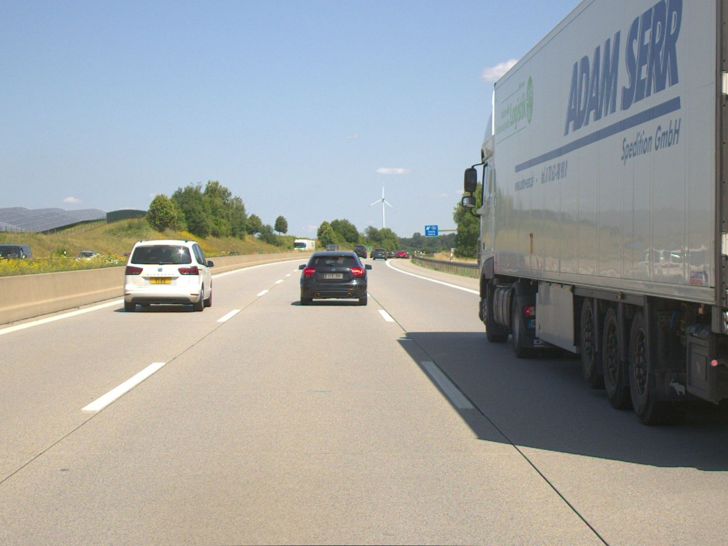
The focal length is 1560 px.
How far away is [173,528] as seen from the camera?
330 inches

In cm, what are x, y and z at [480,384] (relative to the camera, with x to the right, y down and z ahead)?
(129, 122, 1720)

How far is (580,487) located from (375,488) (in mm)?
1309

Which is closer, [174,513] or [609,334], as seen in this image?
[174,513]

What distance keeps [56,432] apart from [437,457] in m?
3.29

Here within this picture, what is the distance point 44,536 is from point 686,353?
5.88m

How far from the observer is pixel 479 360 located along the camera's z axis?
2084 centimetres

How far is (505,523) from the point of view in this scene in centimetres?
862

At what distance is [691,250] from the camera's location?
448 inches

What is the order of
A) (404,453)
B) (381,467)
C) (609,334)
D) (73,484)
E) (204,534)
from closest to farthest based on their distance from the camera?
(204,534)
(73,484)
(381,467)
(404,453)
(609,334)

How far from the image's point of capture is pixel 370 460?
11119mm

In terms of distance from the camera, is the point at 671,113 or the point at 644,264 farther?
the point at 644,264

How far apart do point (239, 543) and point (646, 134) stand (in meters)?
6.39

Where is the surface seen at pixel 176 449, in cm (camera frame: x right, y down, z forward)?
(-140, 131, 1161)

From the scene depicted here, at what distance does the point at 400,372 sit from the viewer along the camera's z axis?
61.4 ft

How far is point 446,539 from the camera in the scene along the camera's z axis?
813 centimetres

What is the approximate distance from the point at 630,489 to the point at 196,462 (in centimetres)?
305

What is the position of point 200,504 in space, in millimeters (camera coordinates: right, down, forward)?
(-961, 1353, 9145)

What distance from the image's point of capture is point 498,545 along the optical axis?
8055 millimetres

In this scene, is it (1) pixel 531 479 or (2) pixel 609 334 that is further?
(2) pixel 609 334

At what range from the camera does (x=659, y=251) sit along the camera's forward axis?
41.4 ft

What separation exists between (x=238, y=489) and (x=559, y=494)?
1.99m

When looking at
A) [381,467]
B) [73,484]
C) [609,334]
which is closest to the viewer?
[73,484]
